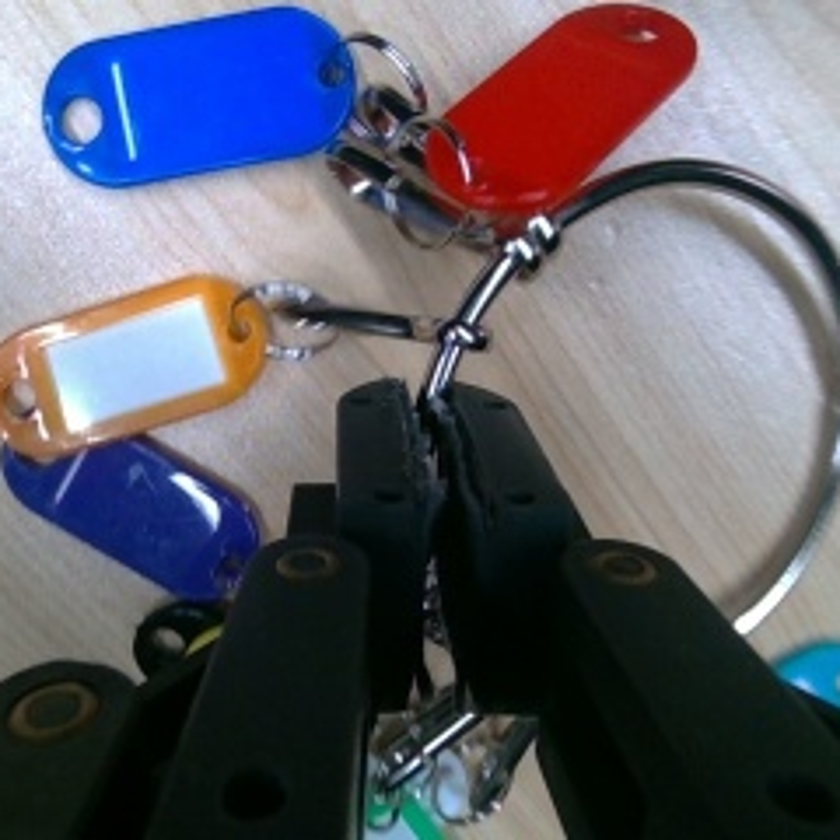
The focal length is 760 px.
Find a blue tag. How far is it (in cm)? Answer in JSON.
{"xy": [208, 96], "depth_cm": 11.5}
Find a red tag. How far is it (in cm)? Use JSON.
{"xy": [558, 106], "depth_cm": 11.3}
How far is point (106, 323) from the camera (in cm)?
12.4
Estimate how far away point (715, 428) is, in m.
0.135
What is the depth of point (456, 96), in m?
0.119
